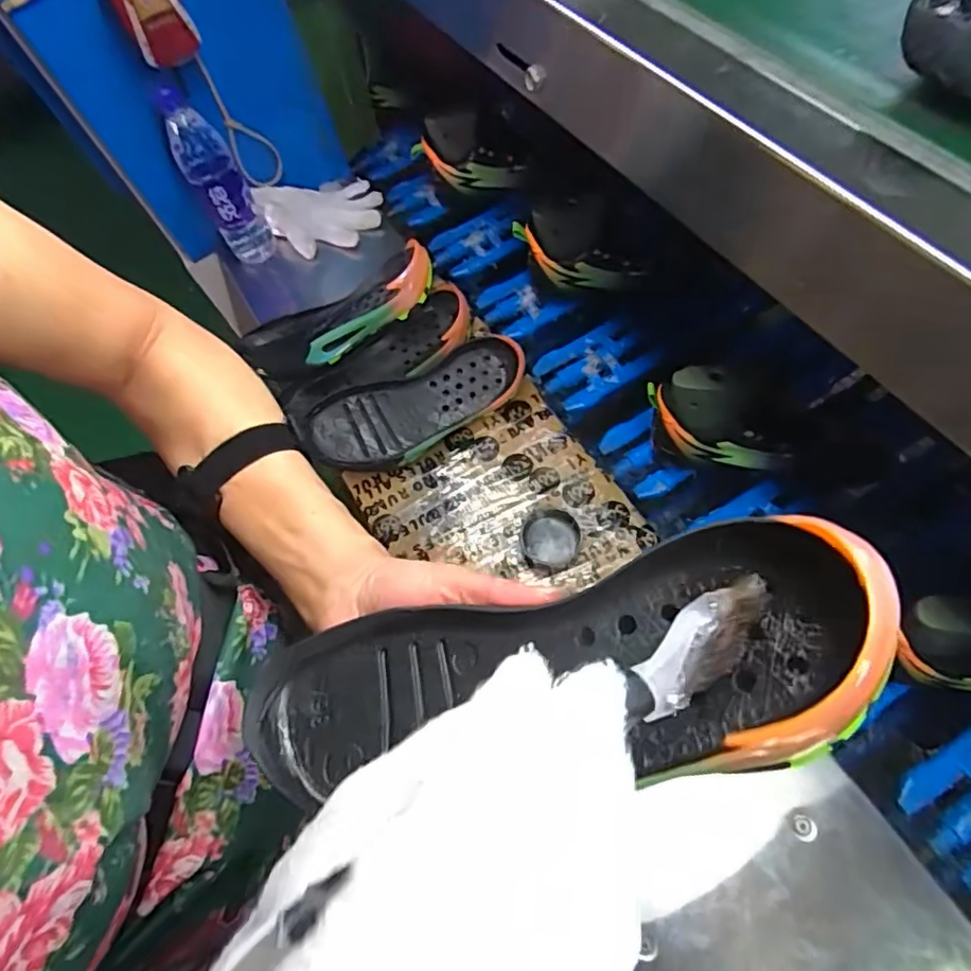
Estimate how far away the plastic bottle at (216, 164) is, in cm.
81.0
